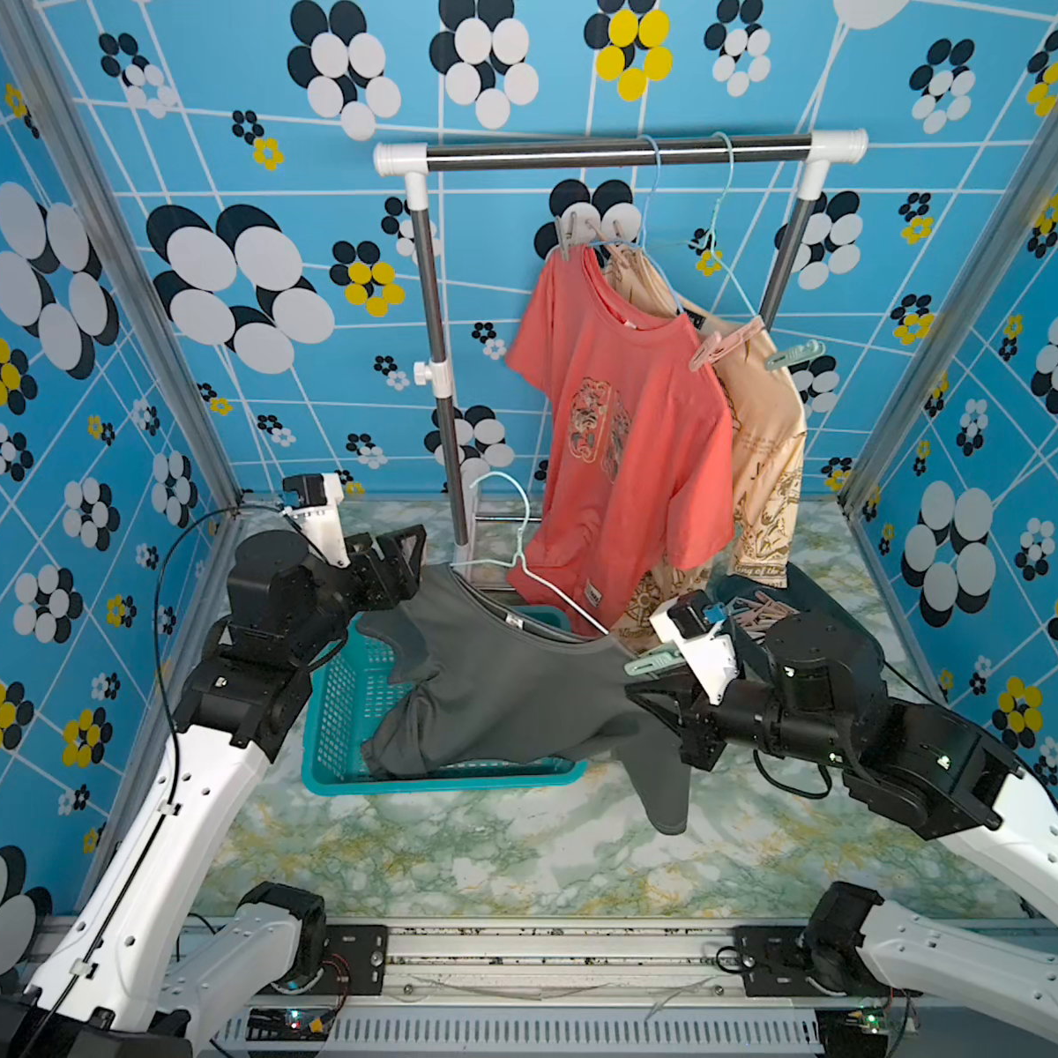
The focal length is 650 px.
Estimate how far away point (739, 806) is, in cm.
86.7
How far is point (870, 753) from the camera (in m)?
0.484
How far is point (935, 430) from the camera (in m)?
1.037
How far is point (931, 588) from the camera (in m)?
1.067
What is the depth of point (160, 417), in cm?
102.7
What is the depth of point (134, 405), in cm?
96.8
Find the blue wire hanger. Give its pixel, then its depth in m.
(673, 288), 0.772 m
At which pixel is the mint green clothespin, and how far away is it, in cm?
(785, 359), 62.2 cm
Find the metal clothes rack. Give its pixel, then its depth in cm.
(435, 375), 82.6 cm
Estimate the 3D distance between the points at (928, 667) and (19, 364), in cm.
133.6
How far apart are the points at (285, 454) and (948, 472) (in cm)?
110.6
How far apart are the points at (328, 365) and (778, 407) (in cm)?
70.7
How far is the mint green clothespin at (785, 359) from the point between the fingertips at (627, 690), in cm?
35.5
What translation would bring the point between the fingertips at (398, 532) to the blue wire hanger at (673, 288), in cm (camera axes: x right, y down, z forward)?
31.7, -29.3, 6.4
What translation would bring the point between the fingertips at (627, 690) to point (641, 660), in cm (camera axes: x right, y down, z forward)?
0.7, -3.5, -3.0
